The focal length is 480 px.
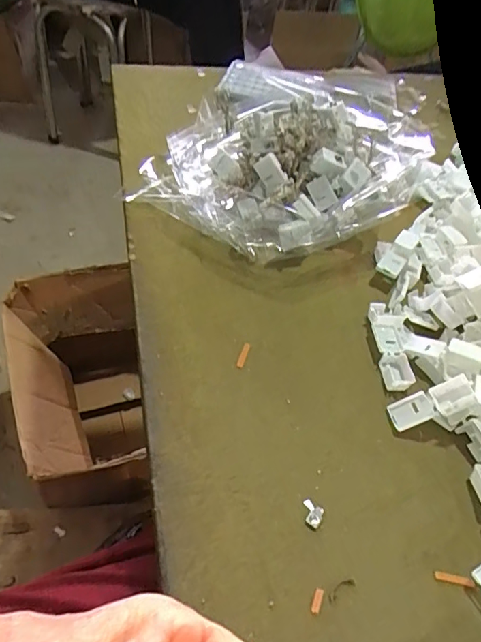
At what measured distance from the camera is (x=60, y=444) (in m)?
0.76

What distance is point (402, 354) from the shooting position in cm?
35.8

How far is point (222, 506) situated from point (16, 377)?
1.911 feet

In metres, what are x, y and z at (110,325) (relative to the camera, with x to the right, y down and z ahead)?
(-0.271, 0.009, 1.013)

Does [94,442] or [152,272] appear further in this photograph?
[94,442]

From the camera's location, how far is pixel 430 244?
437 millimetres

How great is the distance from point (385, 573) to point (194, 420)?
0.14 metres

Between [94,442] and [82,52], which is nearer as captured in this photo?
[94,442]

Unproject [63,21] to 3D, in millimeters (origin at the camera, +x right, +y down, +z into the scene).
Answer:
(-546, -921, 1491)

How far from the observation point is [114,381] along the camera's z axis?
42.96 inches

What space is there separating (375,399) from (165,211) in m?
0.25

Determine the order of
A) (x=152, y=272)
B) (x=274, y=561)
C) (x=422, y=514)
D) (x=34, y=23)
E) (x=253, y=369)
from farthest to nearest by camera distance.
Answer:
(x=34, y=23)
(x=152, y=272)
(x=253, y=369)
(x=422, y=514)
(x=274, y=561)

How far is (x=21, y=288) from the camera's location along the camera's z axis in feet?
2.87

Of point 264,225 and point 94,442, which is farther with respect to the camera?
point 94,442

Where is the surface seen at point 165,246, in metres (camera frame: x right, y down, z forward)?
(-0.064, -0.064, 0.414)

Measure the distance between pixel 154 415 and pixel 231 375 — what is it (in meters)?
0.06

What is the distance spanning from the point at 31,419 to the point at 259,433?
1.775 feet

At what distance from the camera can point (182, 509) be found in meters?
0.28

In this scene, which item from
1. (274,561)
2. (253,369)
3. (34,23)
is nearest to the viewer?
(274,561)

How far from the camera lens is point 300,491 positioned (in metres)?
0.29

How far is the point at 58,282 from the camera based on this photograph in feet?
2.98

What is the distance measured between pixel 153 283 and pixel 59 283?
23.26 inches

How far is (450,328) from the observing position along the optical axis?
37.8 cm
